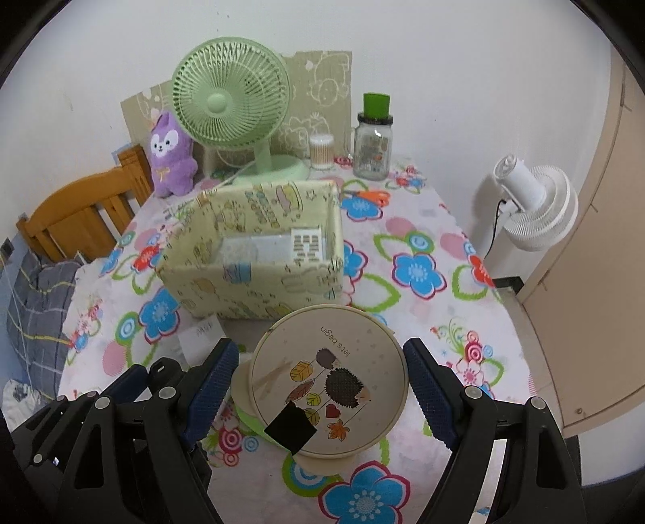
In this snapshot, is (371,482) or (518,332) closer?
(371,482)

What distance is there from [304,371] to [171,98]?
47.4 cm

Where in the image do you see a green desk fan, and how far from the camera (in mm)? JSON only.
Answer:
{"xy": [231, 104], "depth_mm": 293}

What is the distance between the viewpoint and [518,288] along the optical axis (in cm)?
111.5

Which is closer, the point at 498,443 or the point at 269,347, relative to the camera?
the point at 269,347

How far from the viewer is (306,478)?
7.04 inches

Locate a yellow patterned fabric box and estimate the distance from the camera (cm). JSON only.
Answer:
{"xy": [258, 290], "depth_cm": 24.0}

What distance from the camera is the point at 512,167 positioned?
1.478 feet

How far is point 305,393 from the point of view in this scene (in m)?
0.101

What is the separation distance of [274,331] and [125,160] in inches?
27.92

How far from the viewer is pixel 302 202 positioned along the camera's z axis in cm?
33.2

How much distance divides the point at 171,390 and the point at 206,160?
659 millimetres

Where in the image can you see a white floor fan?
(536, 205)

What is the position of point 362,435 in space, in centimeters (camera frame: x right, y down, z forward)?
(1.8, 6.9, 9.1)

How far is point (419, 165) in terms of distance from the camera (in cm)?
62.4

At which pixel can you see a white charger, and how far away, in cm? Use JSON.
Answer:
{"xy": [201, 341], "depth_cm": 25.0}

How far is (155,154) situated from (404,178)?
59.4 cm

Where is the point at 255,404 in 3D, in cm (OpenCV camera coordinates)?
(-2.9, 5.8, 9.8)

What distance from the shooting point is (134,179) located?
519mm

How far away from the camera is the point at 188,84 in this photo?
260 mm

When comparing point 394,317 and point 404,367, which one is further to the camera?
point 394,317
